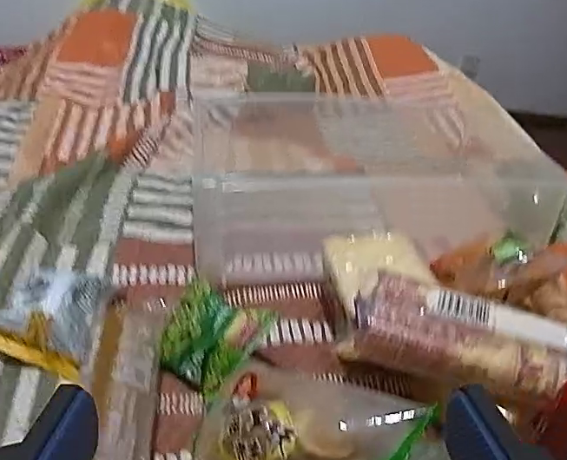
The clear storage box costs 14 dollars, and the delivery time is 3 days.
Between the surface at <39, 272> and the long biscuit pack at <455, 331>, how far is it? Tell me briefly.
Looks like 23.0 cm.
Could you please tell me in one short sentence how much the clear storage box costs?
The clear storage box costs 14 dollars.
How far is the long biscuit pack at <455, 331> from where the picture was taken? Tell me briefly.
22.0 cm from the camera.
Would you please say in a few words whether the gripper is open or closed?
The gripper is open.
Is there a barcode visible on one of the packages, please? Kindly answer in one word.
Yes
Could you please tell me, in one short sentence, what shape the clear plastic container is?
The clear plastic container is rectangular.
